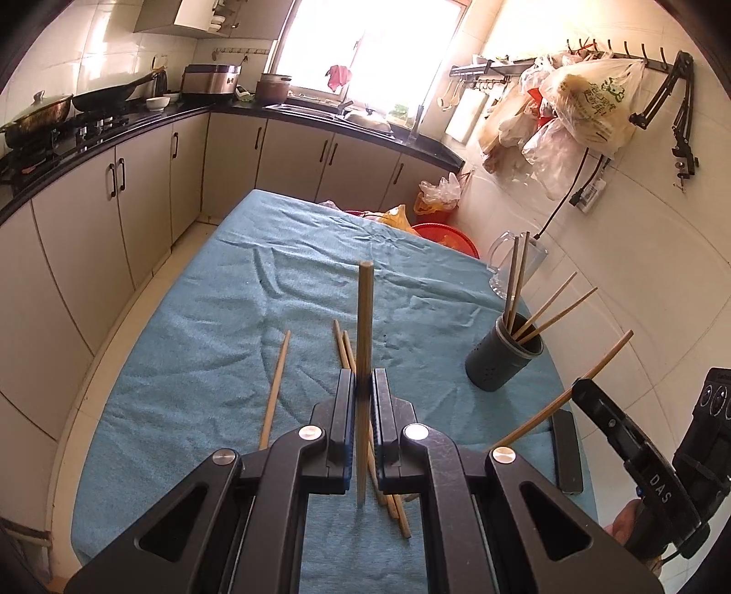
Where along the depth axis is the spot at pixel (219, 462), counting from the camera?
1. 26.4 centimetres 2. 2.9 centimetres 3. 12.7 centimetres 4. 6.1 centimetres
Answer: 4
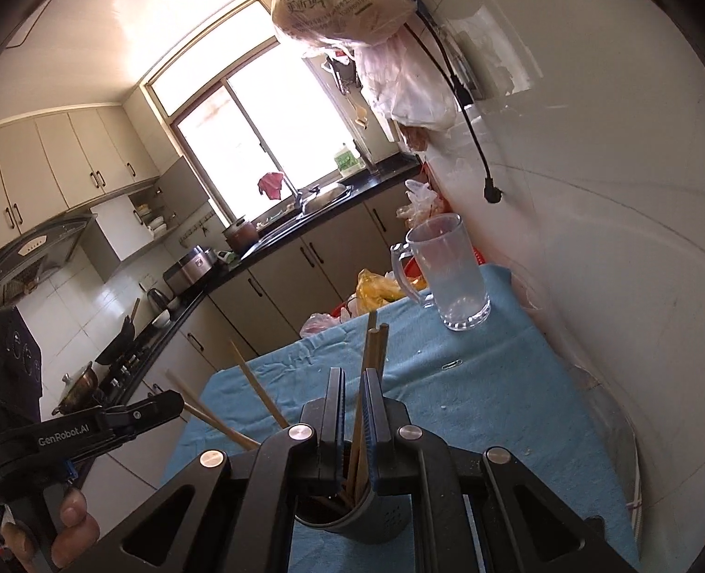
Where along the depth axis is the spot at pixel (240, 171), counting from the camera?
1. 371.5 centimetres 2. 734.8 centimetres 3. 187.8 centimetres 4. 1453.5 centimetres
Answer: 3
